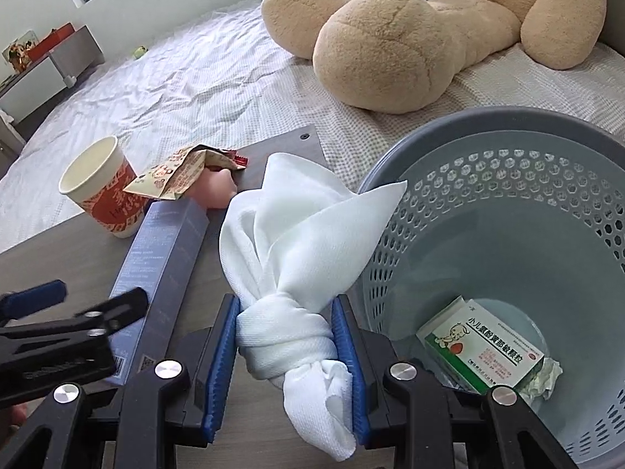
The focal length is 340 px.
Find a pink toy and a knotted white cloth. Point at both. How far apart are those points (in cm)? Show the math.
Pink toy: pixel (214, 188), depth ≈ 26.5 cm
Knotted white cloth: pixel (294, 250), depth ≈ 12.4 cm
Gap in the image plane ≈ 7.2 cm
Depth gap = 26.5 - 12.4 = 14.1 cm
Distance = √(gap in the image plane² + depth gap²) = √(7.2² + 14.1²) = 15.8 cm
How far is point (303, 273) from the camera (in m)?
0.118
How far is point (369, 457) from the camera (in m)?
0.138
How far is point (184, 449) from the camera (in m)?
0.166
